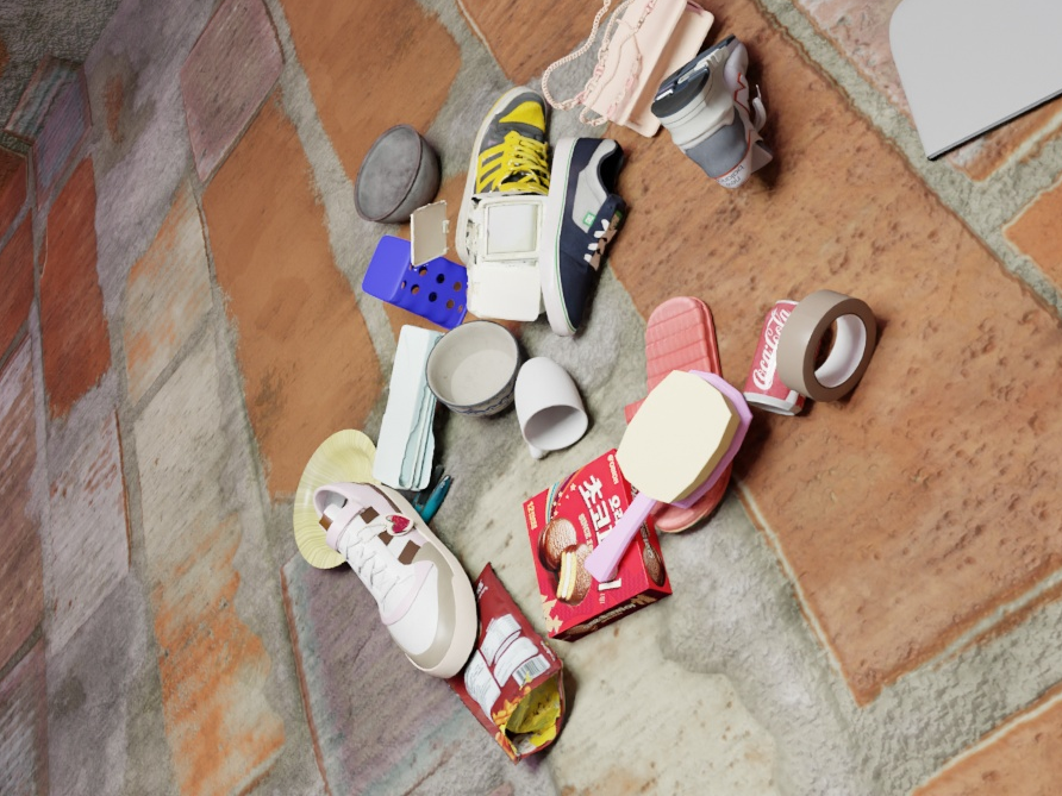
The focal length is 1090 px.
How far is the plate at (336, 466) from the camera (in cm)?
144.7
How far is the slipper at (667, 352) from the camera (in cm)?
107.4
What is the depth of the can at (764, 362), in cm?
99.5
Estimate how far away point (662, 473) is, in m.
0.997
